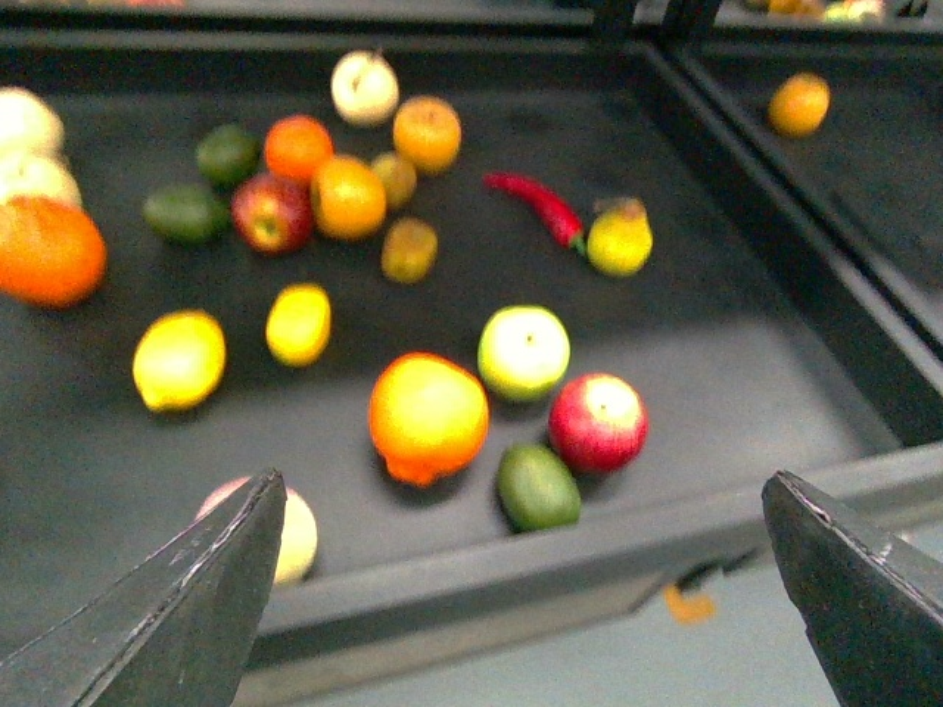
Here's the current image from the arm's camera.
**You're trying to reach the larger yellow fruit at pixel column 179, row 360. Move left or right?**
For the larger yellow fruit at pixel column 179, row 360, it's left.

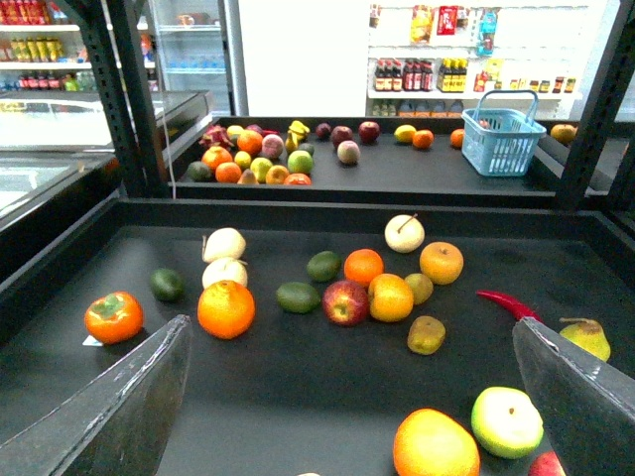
**You're trying to reach the yellow-orange fruit at pixel column 435, row 445. Move left or right?**
For the yellow-orange fruit at pixel column 435, row 445, it's right.

